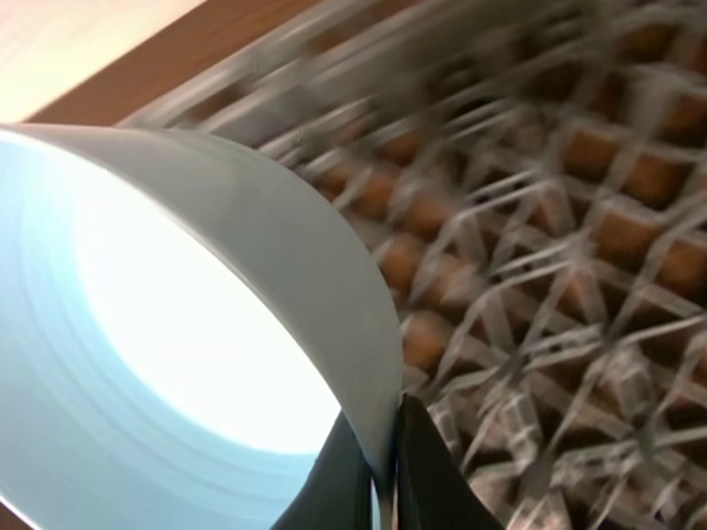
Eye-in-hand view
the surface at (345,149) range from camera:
33.8 cm.
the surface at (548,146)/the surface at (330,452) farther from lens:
The surface at (548,146).
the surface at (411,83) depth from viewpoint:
31.6 cm.
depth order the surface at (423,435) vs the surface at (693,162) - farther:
The surface at (693,162).
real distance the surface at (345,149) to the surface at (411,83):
6.4 cm.
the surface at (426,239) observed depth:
31.0 cm.
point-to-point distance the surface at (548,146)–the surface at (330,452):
25.6 cm.
